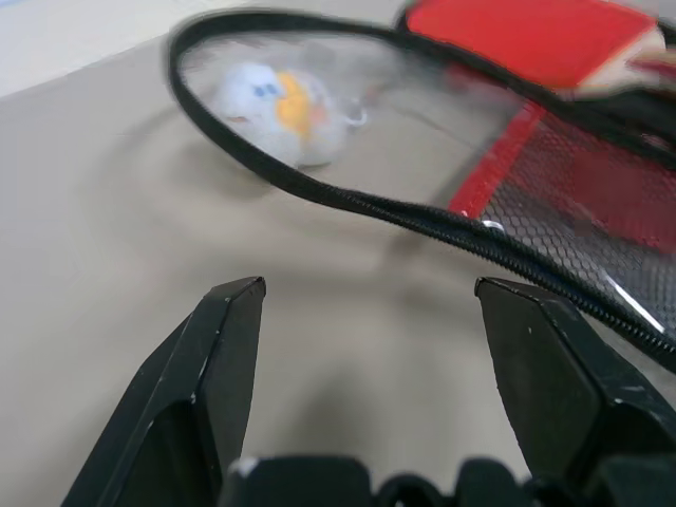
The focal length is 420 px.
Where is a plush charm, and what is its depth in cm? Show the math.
Position in the image: (285, 111)
Edges: (226, 72), (341, 148)
Size in the image = √((341 − 226)² + (148 − 72)²) = 138 px
True size ≈ 6.1 cm
Depth = focal length × true size / size in the image = 420 × 6.1 / 138 = 18.6 cm
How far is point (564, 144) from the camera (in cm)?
20.8
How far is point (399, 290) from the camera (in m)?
0.145
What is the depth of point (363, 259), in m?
0.156
